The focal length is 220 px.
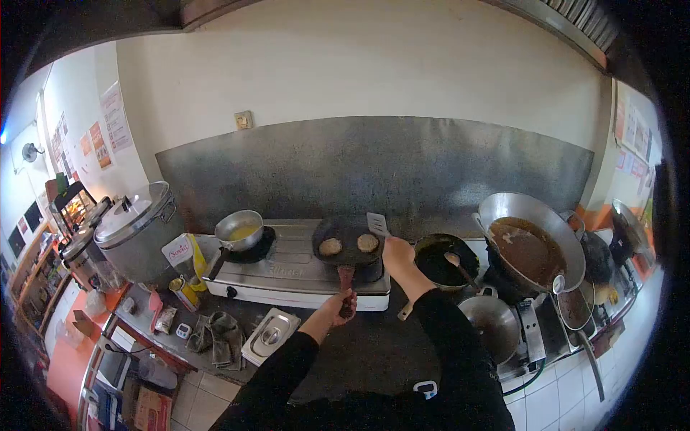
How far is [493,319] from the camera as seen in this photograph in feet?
1.718

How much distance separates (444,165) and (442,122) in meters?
0.201

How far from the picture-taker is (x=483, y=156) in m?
0.813

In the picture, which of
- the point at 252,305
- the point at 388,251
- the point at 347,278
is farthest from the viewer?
the point at 252,305

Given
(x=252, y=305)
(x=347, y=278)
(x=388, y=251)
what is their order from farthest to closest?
(x=252, y=305) → (x=347, y=278) → (x=388, y=251)

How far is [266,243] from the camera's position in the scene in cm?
85.8

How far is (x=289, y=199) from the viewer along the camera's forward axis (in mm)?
1074

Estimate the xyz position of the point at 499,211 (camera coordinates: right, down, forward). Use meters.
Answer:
(0.684, -0.014, 0.716)

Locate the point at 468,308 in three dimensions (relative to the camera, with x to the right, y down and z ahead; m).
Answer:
(0.451, 0.311, 0.581)

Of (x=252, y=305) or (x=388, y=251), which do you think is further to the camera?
(x=252, y=305)

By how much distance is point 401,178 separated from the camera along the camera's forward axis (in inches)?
37.41

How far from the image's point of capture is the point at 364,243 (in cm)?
75.2

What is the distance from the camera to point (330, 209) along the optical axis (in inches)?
42.74

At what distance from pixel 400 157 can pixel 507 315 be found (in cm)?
76.9

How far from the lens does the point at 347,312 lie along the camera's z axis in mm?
496

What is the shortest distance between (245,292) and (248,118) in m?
0.706

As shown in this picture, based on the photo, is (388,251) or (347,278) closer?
(388,251)

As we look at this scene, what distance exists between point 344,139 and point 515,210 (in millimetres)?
836

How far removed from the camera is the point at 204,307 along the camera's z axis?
716 mm

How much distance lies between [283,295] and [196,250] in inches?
16.24

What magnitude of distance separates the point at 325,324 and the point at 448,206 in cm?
85.8

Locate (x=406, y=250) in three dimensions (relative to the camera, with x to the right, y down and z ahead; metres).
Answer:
(0.173, 0.085, 0.494)
